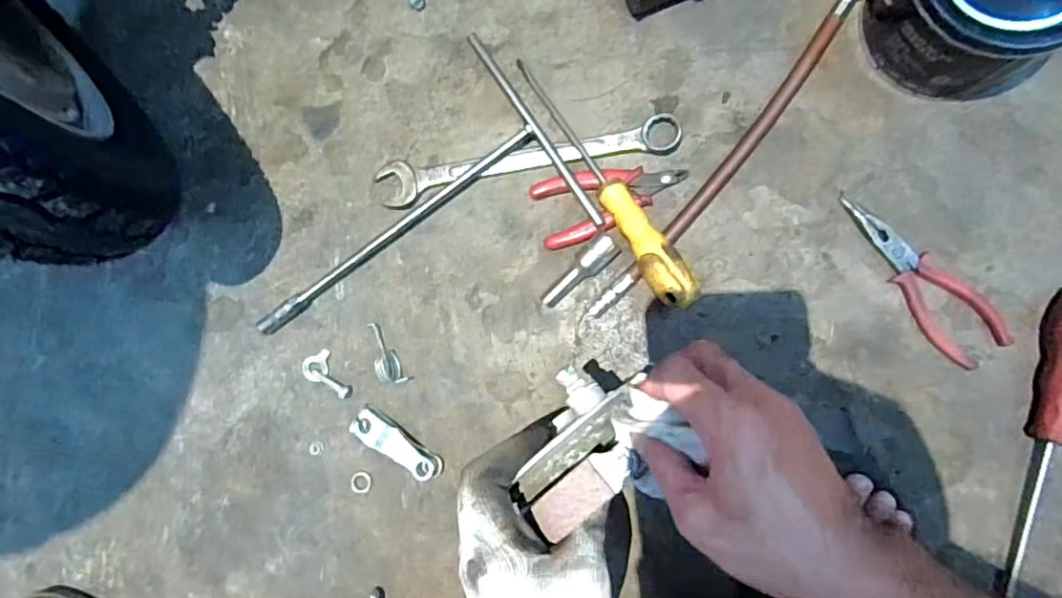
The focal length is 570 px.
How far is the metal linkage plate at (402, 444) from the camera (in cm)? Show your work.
Edge pixels: (355, 416), (439, 475)
Actual span across the view ≈ 8.8 cm
Apparent span = √((439 - 355)² + (475 - 416)²) = 103 px
Distance from the camera = focal length × actual span / apparent span = 570 × 8.8 / 103 = 48.7 cm
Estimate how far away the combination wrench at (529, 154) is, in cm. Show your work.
Edge pixels: (373, 182), (681, 128)
Actual span across the view ≈ 26.3 cm
Apparent span = √((681 - 373)² + (182 - 128)²) = 313 px
Distance from the camera = focal length × actual span / apparent span = 570 × 26.3 / 313 = 47.9 cm
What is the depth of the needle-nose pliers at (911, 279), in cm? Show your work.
Edge pixels: (839, 196), (1008, 345)
Actual span across the view ≈ 17.1 cm
Apparent span = √((1008 - 839)² + (345 - 196)²) = 225 px
Distance from the camera = focal length × actual span / apparent span = 570 × 17.1 / 225 = 43.3 cm
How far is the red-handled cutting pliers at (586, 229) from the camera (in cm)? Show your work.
Edge pixels: (545, 248), (687, 171)
Actual span across the view ≈ 13.1 cm
Apparent span = √((687 - 545)² + (248 - 171)²) = 162 px
Distance from the camera = focal length × actual span / apparent span = 570 × 13.1 / 162 = 46.1 cm
